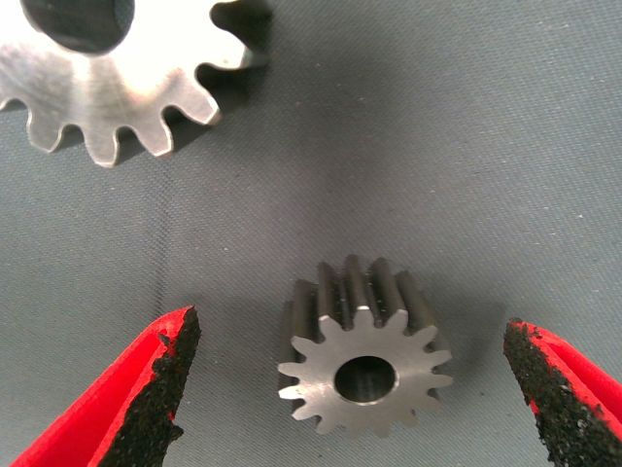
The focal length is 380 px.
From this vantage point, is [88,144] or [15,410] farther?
[15,410]

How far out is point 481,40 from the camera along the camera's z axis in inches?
3.31

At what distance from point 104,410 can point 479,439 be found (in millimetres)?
133

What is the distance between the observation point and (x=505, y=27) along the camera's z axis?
8.3 cm

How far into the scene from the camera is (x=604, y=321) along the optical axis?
0.12 meters

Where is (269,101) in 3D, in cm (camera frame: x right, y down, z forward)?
(-1.1, -3.2, 8.8)

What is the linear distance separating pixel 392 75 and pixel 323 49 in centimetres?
1.7

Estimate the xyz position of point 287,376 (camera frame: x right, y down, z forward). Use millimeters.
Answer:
(-7, 34, 94)

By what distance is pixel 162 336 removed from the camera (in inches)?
3.24

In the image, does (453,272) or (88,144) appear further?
(453,272)

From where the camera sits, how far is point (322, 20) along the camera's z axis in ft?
0.27

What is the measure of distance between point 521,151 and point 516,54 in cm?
2.3

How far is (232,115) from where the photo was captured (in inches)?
3.51

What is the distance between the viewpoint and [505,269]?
11.0cm

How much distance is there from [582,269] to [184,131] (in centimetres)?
11.4

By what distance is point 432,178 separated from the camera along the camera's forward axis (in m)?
0.10

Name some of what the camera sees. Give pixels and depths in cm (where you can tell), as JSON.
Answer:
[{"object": "smaller gear", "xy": [107, 83], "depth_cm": 5.8}, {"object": "larger gear", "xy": [364, 358]}]

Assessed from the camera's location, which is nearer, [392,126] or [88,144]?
[88,144]
